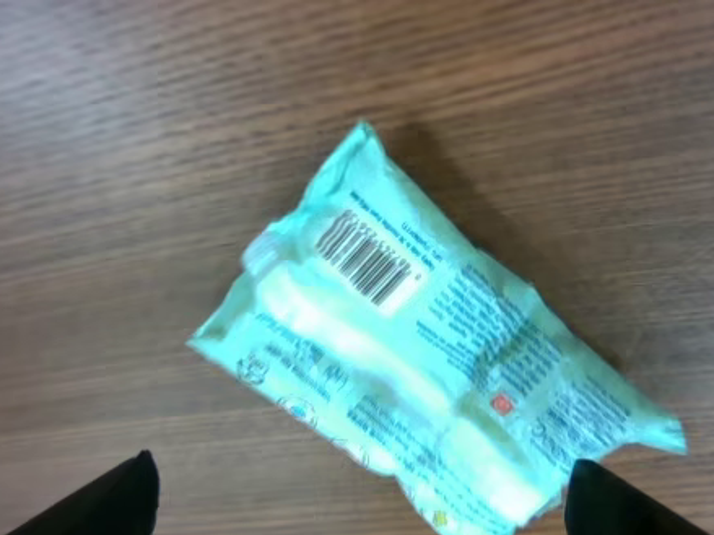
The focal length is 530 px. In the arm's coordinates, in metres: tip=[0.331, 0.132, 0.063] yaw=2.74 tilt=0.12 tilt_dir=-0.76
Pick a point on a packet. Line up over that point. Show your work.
Packet: at (378, 326)
Spot straight below the gripper: (382, 351)
Gap right in the image ≈ -0.001 m
Gap up in the image ≈ 0.007 m
Image right, in the arm's axes = (cos(yaw), sin(yaw)) = (cos(2.74), sin(2.74)) = (-0.920, 0.391)
Image up, in the arm's axes = (-sin(yaw), cos(yaw)) = (-0.391, -0.920)
Move = gap right × image right + gap up × image up = -0.001 × (-0.920, 0.391) + 0.007 × (-0.391, -0.920) = (-0.002, -0.007) m
New position = tip + move = (0.331, 0.132) + (-0.002, -0.007) = (0.329, 0.125) m
Length of the move = √((-0.002)² + (-0.007)²) = 0.007 m
Lined up already (within 0.02 m)? 0.007 < 0.02, so yes
